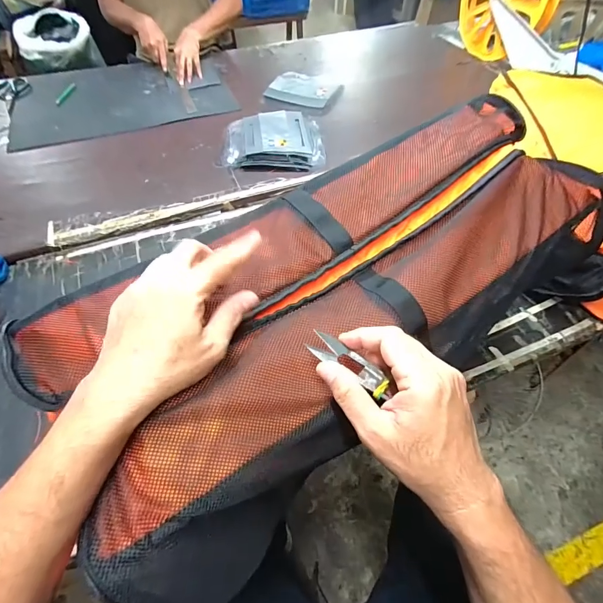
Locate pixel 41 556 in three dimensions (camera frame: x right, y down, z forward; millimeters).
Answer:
(-166, 163, 228)

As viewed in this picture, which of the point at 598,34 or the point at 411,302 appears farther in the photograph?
the point at 598,34

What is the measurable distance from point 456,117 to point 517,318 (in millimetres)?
383

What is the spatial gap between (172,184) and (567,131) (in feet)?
3.10

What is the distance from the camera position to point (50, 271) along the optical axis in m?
0.77

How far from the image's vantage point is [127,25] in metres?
1.26

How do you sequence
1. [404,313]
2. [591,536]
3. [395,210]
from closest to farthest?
[404,313] → [395,210] → [591,536]

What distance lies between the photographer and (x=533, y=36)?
1.24 metres

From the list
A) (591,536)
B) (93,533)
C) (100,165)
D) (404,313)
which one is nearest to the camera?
(93,533)

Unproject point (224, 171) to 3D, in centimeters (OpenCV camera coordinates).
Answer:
(-20.7, -34.8, 95.5)

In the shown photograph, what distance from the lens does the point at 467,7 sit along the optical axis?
1495mm

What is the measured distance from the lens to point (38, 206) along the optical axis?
88.3 centimetres

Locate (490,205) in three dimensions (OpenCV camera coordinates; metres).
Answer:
(0.219, -0.111, 0.416)

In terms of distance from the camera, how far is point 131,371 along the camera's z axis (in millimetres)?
249

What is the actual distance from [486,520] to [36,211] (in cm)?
106.5

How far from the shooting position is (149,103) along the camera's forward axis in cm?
116.3

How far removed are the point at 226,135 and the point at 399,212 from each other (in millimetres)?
805

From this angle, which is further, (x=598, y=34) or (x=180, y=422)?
(x=598, y=34)

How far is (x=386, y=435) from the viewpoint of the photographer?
26.0 cm

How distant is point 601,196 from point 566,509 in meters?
1.15

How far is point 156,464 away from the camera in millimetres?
273

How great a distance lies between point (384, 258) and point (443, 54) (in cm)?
173.1

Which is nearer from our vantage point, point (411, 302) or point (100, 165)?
point (411, 302)
